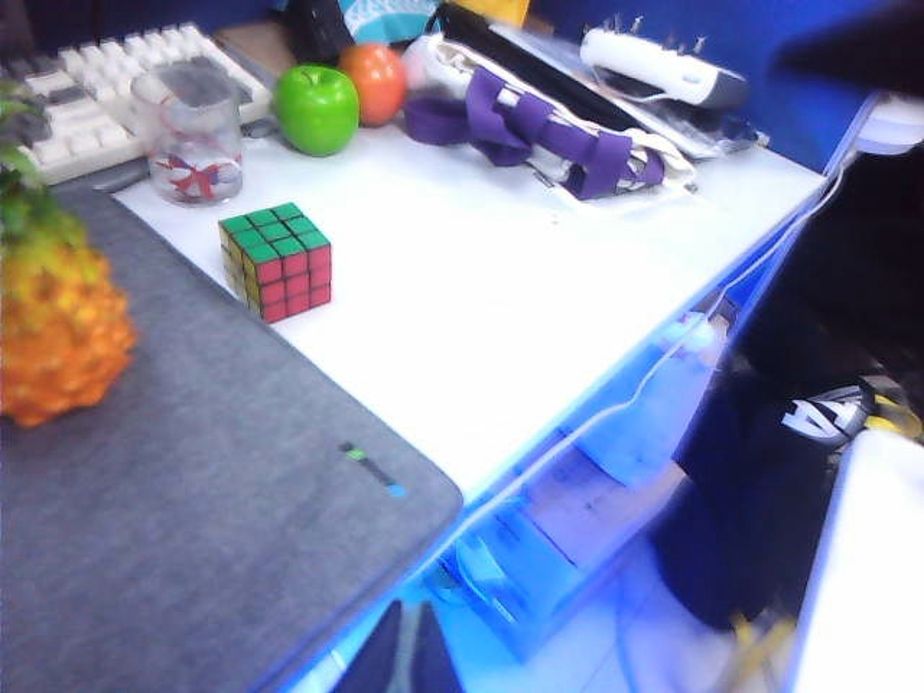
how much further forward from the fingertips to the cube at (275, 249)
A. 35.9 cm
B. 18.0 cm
A
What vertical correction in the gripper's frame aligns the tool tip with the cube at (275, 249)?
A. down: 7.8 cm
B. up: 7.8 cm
A
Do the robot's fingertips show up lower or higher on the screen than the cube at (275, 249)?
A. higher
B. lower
B
